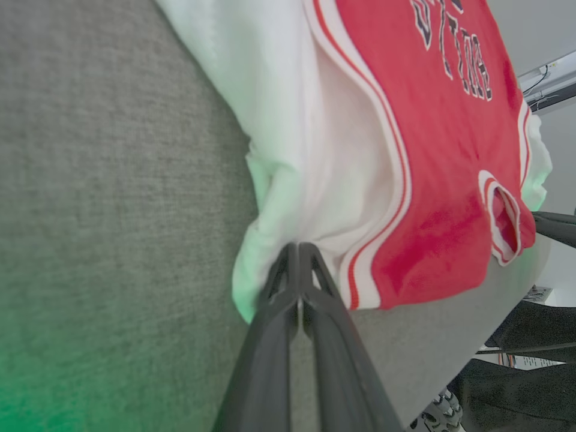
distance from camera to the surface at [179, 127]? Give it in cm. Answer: Approximately 8.6cm
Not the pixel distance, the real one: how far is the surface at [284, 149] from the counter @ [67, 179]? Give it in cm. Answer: Approximately 5.5cm
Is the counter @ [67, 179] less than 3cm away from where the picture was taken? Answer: Nope
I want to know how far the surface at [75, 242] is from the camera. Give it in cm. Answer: Approximately 7.2cm
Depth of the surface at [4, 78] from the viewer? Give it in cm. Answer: Approximately 6.6cm
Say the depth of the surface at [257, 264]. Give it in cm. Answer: Approximately 9.0cm
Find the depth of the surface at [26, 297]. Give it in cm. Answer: Approximately 6.6cm
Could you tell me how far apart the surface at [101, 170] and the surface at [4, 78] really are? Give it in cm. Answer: Approximately 2.9cm
